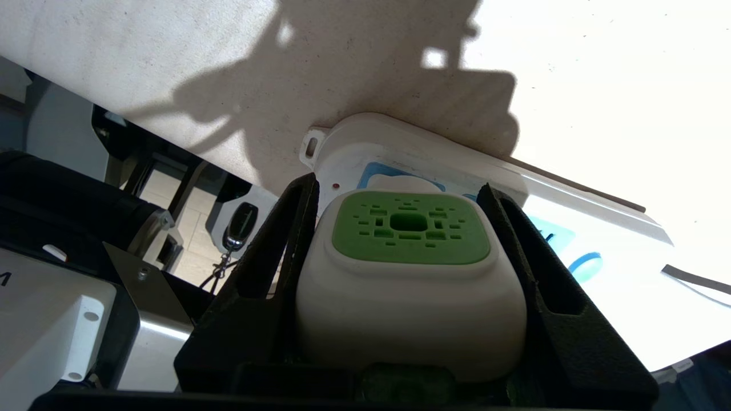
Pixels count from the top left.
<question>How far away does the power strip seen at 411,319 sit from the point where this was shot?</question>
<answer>7.3 centimeters</answer>
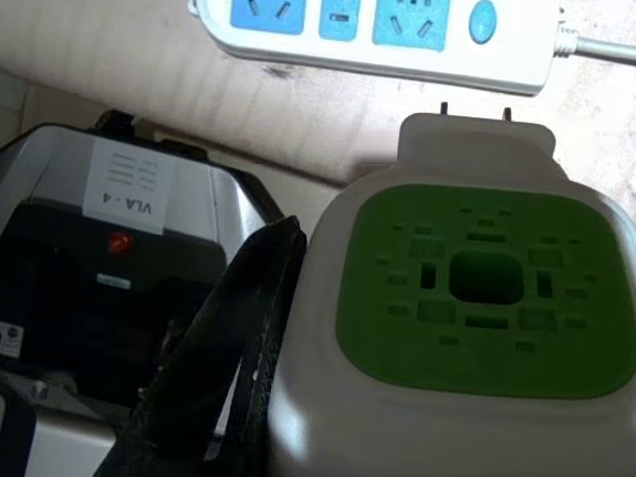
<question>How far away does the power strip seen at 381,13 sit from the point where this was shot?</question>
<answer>35.7 centimeters</answer>
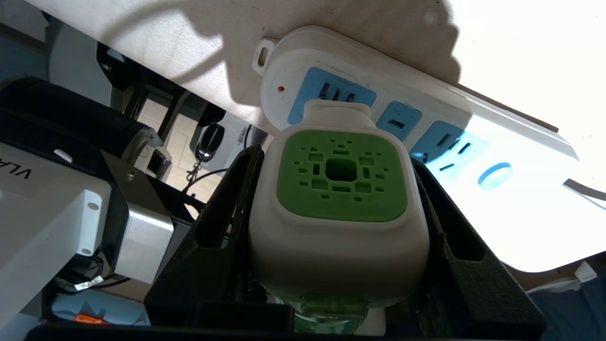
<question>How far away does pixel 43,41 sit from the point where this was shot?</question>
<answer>87.8 centimeters</answer>
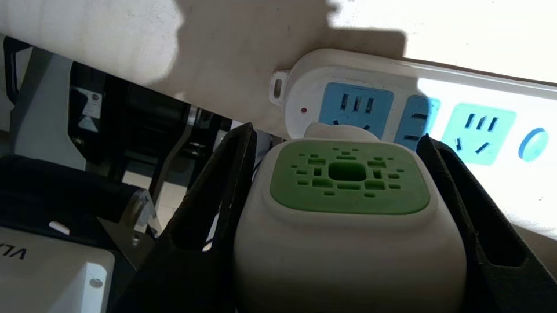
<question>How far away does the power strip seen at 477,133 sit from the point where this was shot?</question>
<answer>19.5 centimeters</answer>
